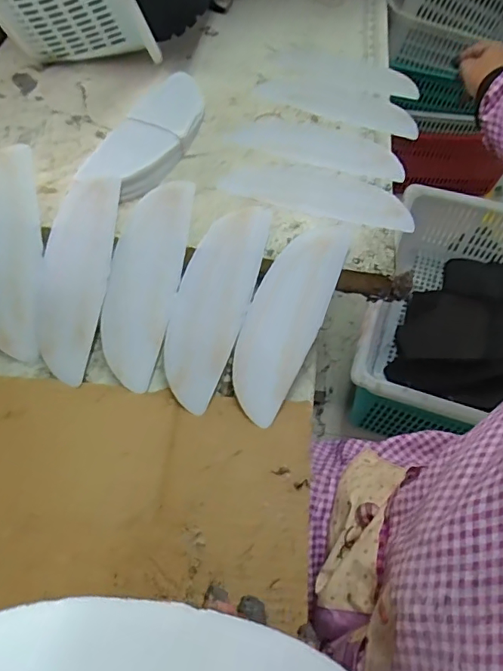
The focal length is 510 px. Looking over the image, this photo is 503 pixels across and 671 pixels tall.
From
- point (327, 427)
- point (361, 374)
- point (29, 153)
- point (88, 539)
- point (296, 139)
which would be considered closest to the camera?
point (88, 539)

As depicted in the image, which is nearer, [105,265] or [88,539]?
[88,539]

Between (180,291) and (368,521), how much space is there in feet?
0.952

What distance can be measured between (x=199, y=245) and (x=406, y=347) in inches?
26.69

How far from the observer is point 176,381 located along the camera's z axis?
50.6 cm

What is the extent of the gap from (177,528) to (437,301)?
2.431 feet

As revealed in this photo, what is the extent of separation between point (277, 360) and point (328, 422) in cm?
76.1

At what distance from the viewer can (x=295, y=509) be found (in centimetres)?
44.9

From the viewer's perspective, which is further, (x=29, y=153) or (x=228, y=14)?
(x=228, y=14)

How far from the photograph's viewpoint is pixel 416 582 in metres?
0.321

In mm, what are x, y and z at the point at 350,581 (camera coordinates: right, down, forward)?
(89, 219, 457)

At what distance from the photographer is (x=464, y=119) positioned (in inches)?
55.89

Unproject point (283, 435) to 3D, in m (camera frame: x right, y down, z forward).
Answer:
(0.030, 0.095, 0.486)

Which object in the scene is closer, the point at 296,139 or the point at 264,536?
the point at 264,536

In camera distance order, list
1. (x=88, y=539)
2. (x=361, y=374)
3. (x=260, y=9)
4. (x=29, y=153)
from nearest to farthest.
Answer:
(x=88, y=539) → (x=29, y=153) → (x=260, y=9) → (x=361, y=374)

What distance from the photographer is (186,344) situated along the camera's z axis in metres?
0.511

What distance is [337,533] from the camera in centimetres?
49.0

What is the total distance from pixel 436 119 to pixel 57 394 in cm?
132.5

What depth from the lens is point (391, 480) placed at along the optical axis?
0.514 m

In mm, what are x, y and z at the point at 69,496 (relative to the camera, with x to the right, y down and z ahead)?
(-158, 140, 445)

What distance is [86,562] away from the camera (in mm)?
409

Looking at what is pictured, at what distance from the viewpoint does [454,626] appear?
0.286 m

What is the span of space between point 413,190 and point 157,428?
0.701 metres
